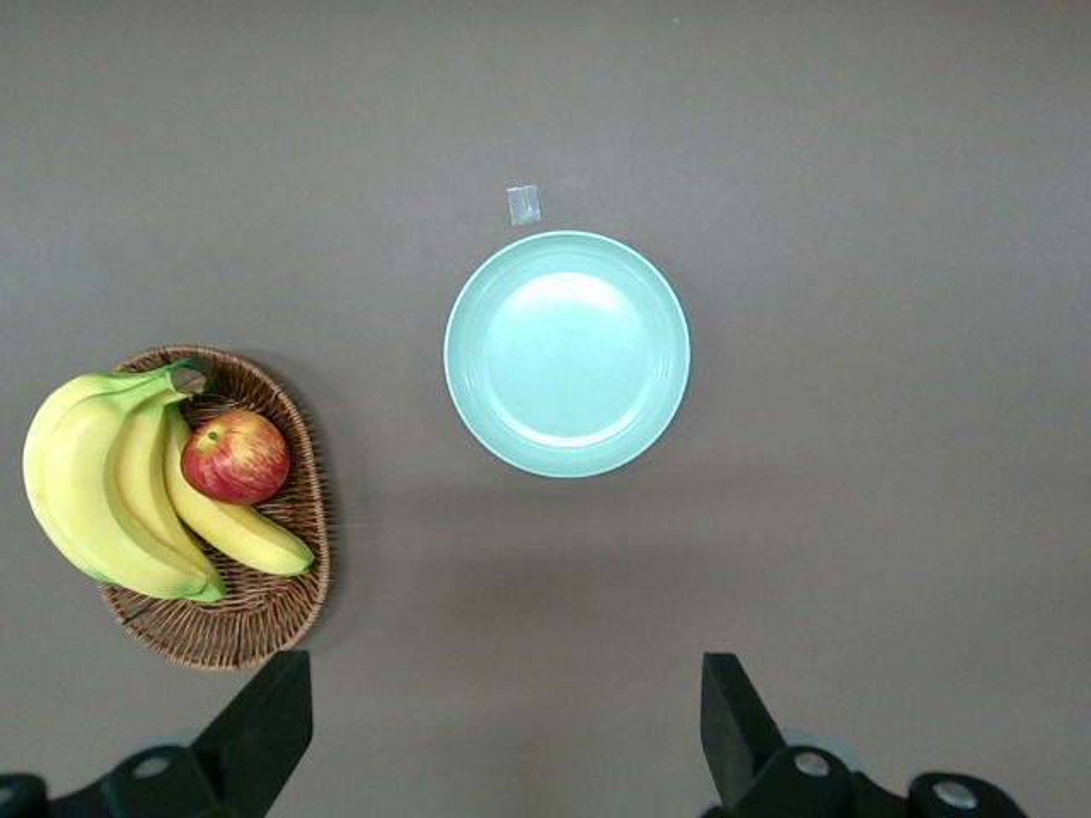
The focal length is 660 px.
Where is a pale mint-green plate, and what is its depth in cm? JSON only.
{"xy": [568, 355], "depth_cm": 55.0}
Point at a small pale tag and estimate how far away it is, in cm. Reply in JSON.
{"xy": [522, 205], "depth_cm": 54.0}
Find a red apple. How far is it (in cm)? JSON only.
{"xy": [236, 455], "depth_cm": 51.1}
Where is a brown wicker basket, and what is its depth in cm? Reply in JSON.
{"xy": [256, 624], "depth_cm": 57.2}
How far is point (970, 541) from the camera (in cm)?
56.3
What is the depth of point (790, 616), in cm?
57.5
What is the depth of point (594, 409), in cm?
55.3
